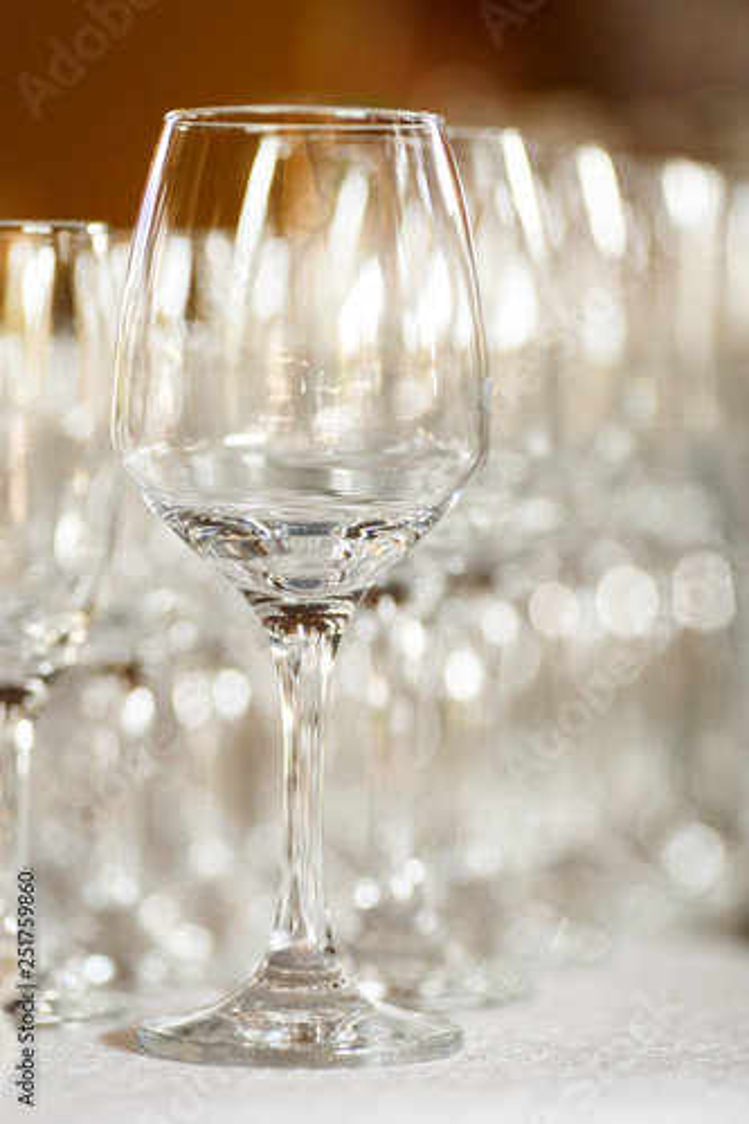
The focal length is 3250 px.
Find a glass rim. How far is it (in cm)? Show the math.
Location: (302, 118)
Endpoints: (165, 118), (444, 120)
Size in pixels = √((444 − 165)² + (120 − 118)²) = 279 px
Real size ≈ 6.2 cm
Depth = focal length × real size / size in pixels = 3250 × 6.2 / 279 = 72.2 cm
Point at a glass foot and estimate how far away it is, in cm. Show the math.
Location: (300, 1030)
Endpoints: (140, 1030), (462, 1032)
Size in pixels = √((462 − 140)² + (1032 − 1030)²) = 322 px
Real size ≈ 7.2 cm
Depth = focal length × real size / size in pixels = 3250 × 7.2 / 322 = 72.7 cm
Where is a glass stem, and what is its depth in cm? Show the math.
Location: (304, 792)
Endpoints: (300, 985), (304, 608)
Size in pixels = √((304 − 300)² + (985 − 608)²) = 377 px
Real size ≈ 8.7 cm
Depth = focal length × real size / size in pixels = 3250 × 8.7 / 377 = 75.0 cm
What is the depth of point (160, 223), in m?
0.730
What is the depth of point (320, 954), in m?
0.742
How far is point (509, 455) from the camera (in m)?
0.905
